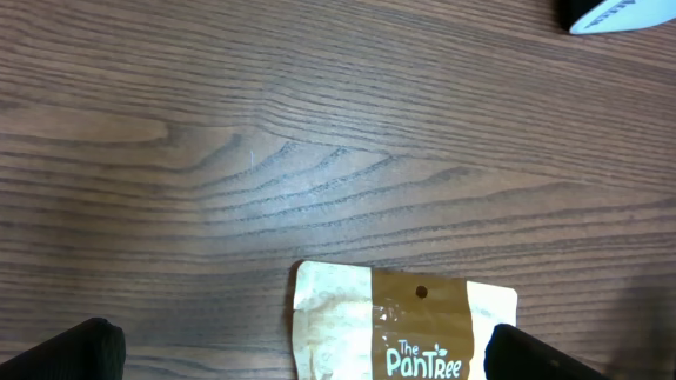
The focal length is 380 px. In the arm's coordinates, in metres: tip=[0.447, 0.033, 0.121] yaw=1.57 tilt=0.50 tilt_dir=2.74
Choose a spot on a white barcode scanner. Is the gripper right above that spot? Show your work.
White barcode scanner: pixel (607, 12)
Where the gripper would land: (252, 265)
Error right in the image ≈ 0.212 m
Error up in the image ≈ 0.155 m
Image right, in the arm's axes = (cos(yaw), sin(yaw)) = (cos(1.57), sin(1.57)) = (0.001, 1.000)
Image up, in the arm's axes = (-sin(yaw), cos(yaw)) = (-1.000, 0.001)
Move = error right × image right + error up × image up = 0.212 × (0.001, 1.000) + 0.155 × (-1.000, 0.001) = (-0.155, 0.212) m
Goal = tip + move = (0.447, 0.033) + (-0.155, 0.212) = (0.292, 0.245) m
Distance to move = √((-0.155)² + 0.212²) = 0.263 m
Lined up (within 0.02 m)? 0.263 ≥ 0.02, so no
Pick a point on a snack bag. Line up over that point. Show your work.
Snack bag: pixel (392, 328)
Where the gripper would land: (252, 265)
Error right in the image ≈ 0.076 m
Error up in the image ≈ -0.034 m
Image right, in the arm's axes = (cos(yaw), sin(yaw)) = (cos(1.57), sin(1.57)) = (0.001, 1.000)
Image up, in the arm's axes = (-sin(yaw), cos(yaw)) = (-1.000, 0.001)
Move = error right × image right + error up × image up = 0.076 × (0.001, 1.000) + (-0.034) × (-1.000, 0.001) = (0.034, 0.076) m
Goal = tip + move = (0.447, 0.033) + (0.034, 0.076) = (0.481, 0.109) m
Distance to move = √(0.034² + 0.076²) = 0.083 m
Lined up before moving (within 0.02 m)? 0.083 ≥ 0.02, so no
